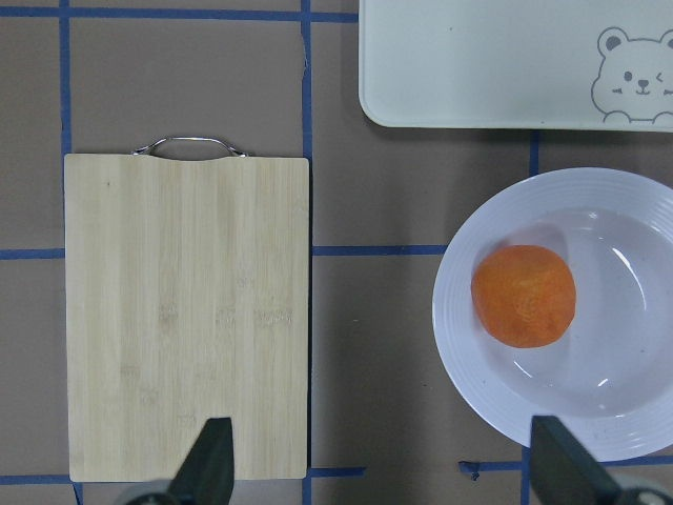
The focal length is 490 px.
### what's the forward distance to the orange from the fingertips along the gripper's axis
a. 54cm
b. 29cm
c. 102cm
d. 191cm
b. 29cm

### My fingers vs the orange: how far apart, left to right?
a. left 16cm
b. right 16cm
b. right 16cm

